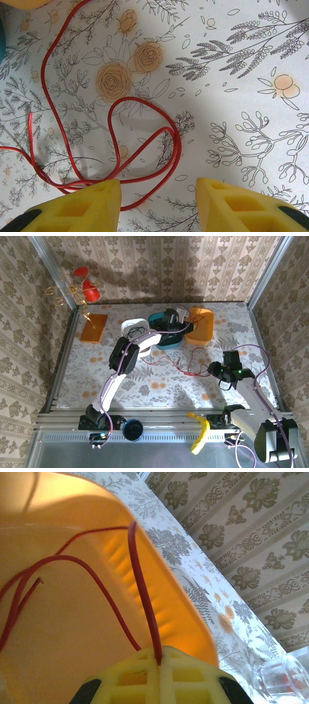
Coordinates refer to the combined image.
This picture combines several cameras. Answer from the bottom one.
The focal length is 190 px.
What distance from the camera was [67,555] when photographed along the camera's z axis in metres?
0.205

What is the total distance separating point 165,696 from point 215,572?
41.1 centimetres

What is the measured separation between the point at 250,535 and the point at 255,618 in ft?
0.636

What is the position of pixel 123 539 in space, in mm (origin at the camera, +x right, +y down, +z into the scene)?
(-38, -57, 222)

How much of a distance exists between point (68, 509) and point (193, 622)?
0.600 ft

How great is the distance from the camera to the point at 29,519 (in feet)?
0.615

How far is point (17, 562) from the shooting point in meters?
0.172

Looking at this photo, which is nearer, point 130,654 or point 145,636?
point 130,654

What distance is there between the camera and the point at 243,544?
0.455 m

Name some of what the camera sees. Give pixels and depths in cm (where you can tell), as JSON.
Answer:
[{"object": "red cable", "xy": [145, 602]}, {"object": "orange bin", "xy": [72, 617], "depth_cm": 17.9}]

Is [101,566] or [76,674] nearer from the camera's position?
[76,674]

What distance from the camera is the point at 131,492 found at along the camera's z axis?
0.382 meters

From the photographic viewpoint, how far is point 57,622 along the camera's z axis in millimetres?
168

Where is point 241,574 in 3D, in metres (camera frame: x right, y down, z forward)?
(0.223, -0.035, 0.488)

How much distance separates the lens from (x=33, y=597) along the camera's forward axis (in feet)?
0.544

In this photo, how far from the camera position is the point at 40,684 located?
0.138 m

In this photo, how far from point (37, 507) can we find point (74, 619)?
0.382 feet

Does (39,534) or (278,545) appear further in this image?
(278,545)
